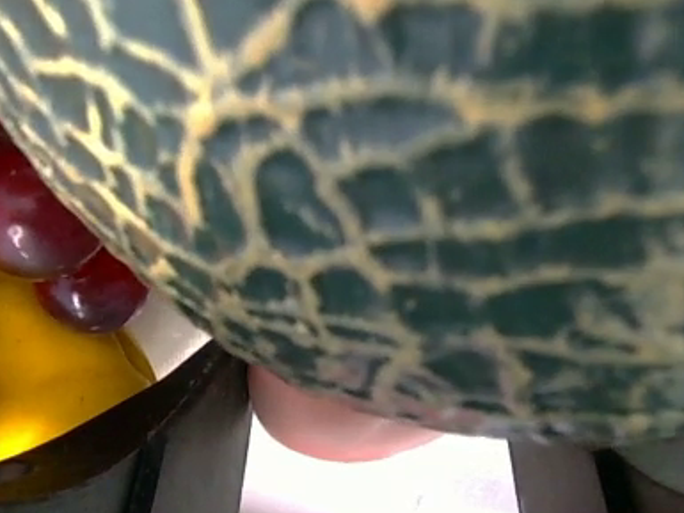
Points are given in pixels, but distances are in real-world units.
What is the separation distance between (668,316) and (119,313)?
0.326 ft

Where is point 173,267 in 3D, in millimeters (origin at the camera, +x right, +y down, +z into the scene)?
(-15, 1, 63)

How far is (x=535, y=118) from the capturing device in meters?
0.039

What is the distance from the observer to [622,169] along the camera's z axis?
0.130 feet

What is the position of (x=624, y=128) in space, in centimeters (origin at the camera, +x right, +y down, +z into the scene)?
(1.6, -0.7, 3.8)

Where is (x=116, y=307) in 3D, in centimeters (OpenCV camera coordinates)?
(-3.9, 0.9, 12.3)

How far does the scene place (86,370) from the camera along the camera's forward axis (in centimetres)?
12.4

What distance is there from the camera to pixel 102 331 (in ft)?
0.413

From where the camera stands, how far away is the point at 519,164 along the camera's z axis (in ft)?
0.136

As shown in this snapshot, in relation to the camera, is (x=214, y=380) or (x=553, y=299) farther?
(x=214, y=380)

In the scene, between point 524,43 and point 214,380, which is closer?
point 524,43

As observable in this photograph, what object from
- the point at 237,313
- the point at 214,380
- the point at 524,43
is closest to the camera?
the point at 524,43

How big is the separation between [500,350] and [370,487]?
0.463ft

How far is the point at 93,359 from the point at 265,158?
0.090 metres

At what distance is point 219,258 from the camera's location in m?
0.057

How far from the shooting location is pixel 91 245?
10.9cm

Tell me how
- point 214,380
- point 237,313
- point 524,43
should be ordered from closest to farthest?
1. point 524,43
2. point 237,313
3. point 214,380

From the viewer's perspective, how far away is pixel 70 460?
7.9cm

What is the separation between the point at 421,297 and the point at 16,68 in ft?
0.122

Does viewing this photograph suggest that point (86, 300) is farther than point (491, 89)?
Yes

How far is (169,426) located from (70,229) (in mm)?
34

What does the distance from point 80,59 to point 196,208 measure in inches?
0.53

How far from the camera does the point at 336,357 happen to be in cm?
6.0
